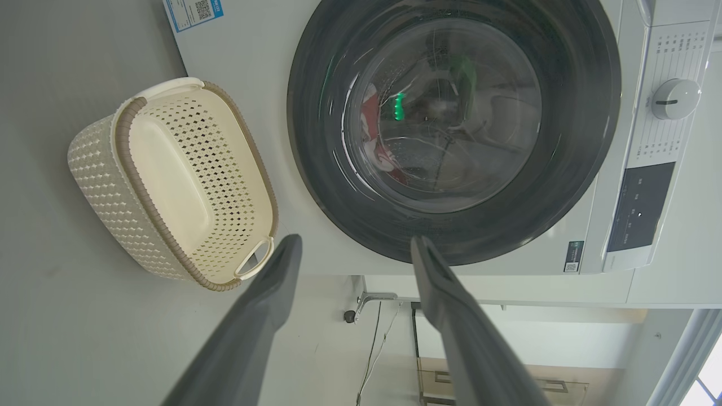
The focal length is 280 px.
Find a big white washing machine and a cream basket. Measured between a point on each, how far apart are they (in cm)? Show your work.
Big white washing machine: pixel (475, 122), depth ≈ 46.8 cm
Cream basket: pixel (164, 159), depth ≈ 48.1 cm
Difference across the image ≈ 54.8 cm
Depth difference = 48.1 − 46.8 = 1.3 cm
Distance = √(difference across the image² + depth difference²) = √(54.8² + 1.3²) = 54.8 cm
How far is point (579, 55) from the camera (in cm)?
34.7
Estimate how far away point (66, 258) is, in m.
0.339
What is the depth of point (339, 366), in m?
1.251
